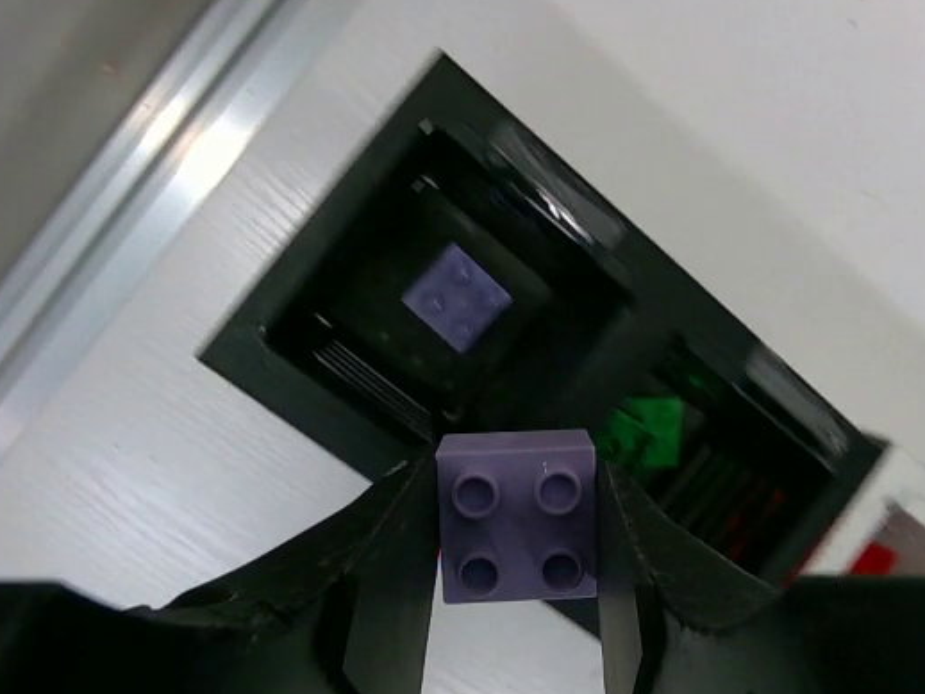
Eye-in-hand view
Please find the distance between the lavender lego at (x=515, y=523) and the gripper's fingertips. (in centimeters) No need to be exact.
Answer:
1 centimeter.
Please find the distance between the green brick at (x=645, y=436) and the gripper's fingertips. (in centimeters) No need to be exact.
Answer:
17 centimeters.
